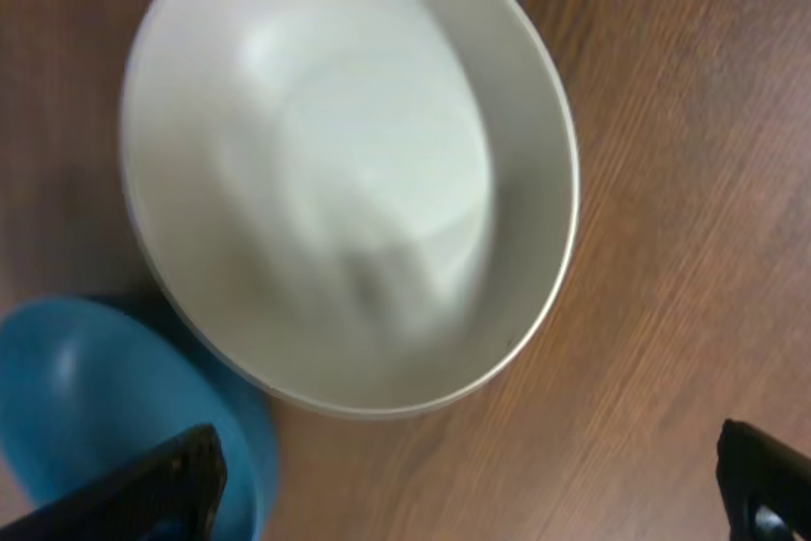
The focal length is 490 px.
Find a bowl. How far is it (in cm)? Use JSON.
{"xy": [350, 153], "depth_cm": 24.1}
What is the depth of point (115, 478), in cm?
7.4
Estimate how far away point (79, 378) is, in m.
0.336
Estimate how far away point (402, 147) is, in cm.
23.3
